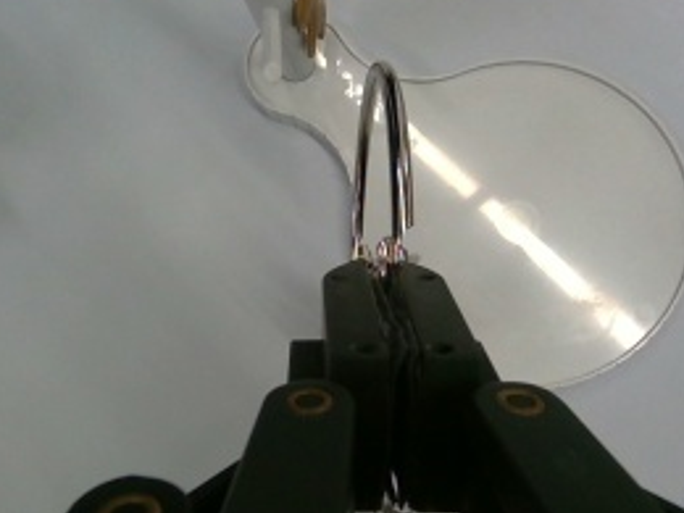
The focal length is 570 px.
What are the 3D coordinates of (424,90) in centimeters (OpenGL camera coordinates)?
(4.4, 8.9, -31.2)

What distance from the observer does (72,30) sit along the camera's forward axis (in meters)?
0.344

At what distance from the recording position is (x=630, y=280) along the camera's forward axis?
0.288 m

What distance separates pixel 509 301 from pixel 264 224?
137 millimetres

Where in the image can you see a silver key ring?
(382, 159)

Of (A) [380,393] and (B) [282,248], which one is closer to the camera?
(A) [380,393]

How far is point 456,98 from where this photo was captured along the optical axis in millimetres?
309

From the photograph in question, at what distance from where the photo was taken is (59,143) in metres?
0.339

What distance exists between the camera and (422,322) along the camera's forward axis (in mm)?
92

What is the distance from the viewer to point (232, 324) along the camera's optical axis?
31.6cm

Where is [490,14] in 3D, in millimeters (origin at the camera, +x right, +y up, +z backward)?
(80, 131, -314)

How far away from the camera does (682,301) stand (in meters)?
0.290

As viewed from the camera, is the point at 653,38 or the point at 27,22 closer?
the point at 653,38

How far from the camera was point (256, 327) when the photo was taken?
1.032 feet

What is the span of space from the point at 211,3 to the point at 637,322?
0.290 metres

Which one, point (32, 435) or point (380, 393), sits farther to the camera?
point (32, 435)

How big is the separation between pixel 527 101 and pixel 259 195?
6.00 inches

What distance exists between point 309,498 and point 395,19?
308 millimetres
